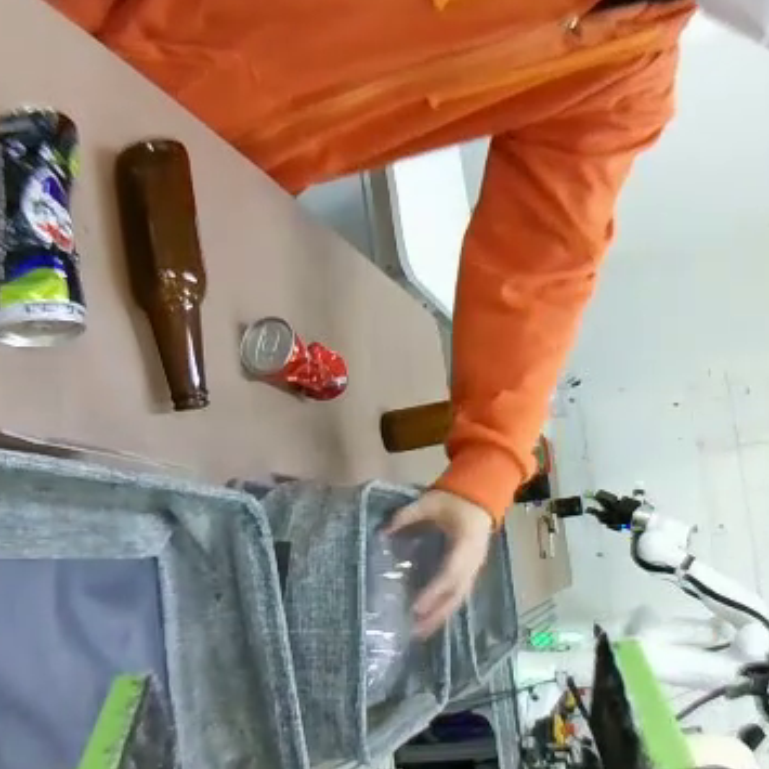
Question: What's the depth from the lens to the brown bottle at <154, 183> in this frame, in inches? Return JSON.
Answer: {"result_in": 20.1}

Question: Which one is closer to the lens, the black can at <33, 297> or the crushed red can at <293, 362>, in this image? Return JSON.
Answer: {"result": "black can"}

